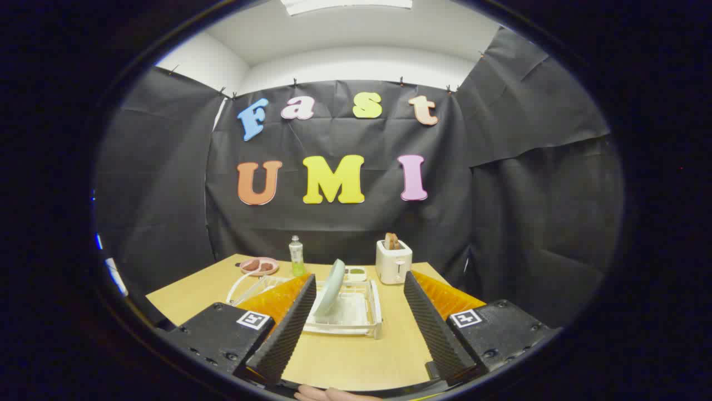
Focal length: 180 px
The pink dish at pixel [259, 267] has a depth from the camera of 0.710 m.
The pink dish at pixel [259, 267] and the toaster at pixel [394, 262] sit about 0.625 m from each other.
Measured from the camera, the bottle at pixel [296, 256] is 0.718 m away.
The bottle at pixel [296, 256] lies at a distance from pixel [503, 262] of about 1.004 m.
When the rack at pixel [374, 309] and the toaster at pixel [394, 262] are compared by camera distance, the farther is the toaster.
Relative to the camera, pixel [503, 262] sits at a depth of 0.637 m.
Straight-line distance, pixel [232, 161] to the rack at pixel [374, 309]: 1.188 m.
